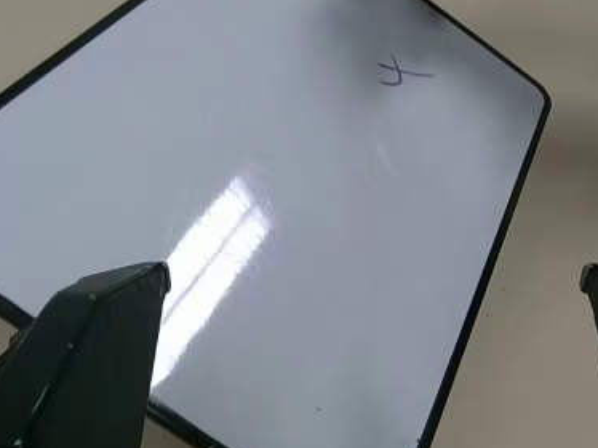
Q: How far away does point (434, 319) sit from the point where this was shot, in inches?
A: ~10.0 in
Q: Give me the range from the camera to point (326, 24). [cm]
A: ~30.6 cm
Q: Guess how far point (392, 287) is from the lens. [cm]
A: ~25.3 cm
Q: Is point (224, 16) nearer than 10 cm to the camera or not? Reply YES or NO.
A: NO
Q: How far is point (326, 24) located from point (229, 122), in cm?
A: ~8.7 cm
